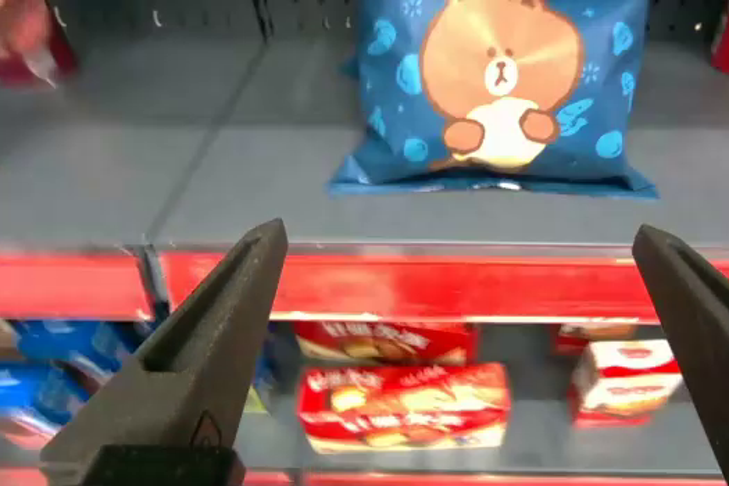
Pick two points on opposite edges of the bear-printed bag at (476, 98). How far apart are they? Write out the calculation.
True size: about 17.7 cm
Edge pixels: (360, 98), (632, 98)
Size in pixels = 632 - 360 = 272 px
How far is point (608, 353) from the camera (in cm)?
54.2
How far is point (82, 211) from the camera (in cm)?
28.7
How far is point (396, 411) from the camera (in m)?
0.51
